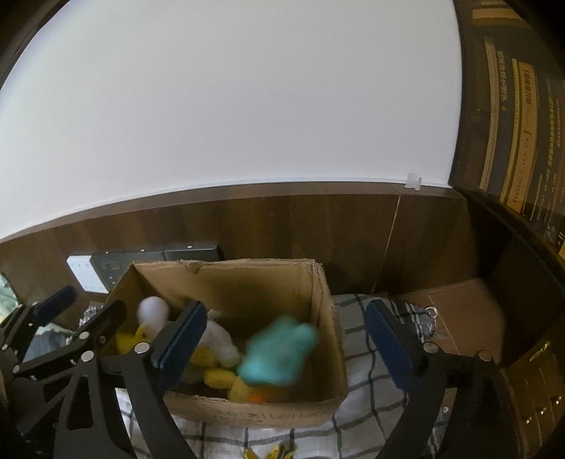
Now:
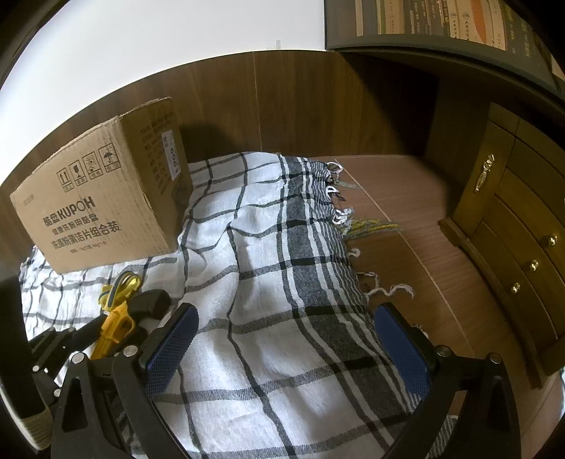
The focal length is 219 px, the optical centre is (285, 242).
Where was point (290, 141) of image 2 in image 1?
[399, 282]
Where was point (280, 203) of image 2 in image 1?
hidden
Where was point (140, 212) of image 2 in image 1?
[314, 421]
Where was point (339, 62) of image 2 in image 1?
[462, 209]
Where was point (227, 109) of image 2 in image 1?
[356, 254]
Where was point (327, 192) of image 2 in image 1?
hidden
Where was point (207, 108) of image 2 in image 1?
[336, 251]
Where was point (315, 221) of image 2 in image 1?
hidden
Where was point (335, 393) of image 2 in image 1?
out of view
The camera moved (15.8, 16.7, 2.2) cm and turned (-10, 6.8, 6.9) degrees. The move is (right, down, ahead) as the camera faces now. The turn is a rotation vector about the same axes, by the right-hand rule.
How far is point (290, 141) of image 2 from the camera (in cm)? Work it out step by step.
Match in image 1: (399, 282)
Lens distortion: too large to triangulate
Depth ≈ 36.1 cm
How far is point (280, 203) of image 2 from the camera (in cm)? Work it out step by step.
Match in image 1: hidden, so can't triangulate
Depth ≈ 25.7 cm
